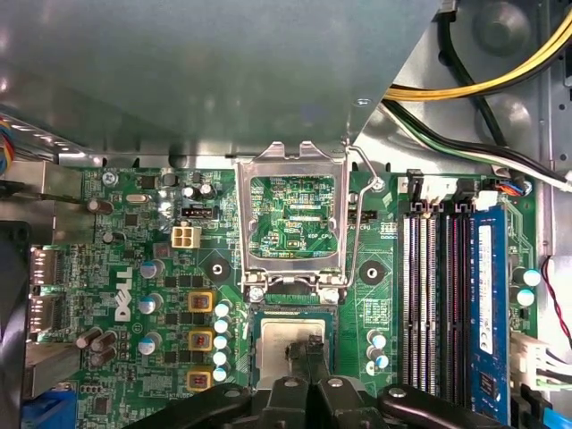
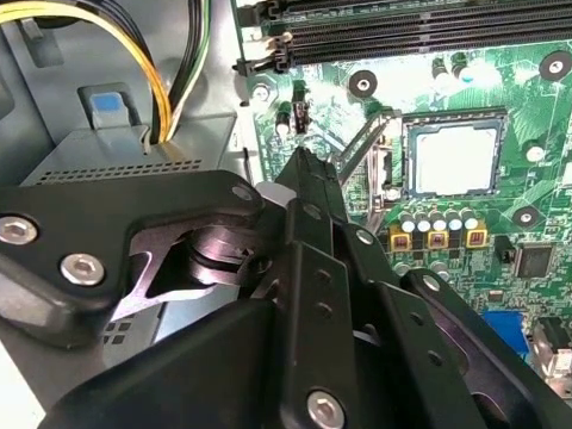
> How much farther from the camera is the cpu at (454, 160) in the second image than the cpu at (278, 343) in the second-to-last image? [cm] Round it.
4 cm
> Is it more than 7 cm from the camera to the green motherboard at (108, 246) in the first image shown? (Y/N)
Y
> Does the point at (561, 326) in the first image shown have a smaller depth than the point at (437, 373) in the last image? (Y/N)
N
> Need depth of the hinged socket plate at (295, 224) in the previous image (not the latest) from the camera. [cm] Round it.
17 cm
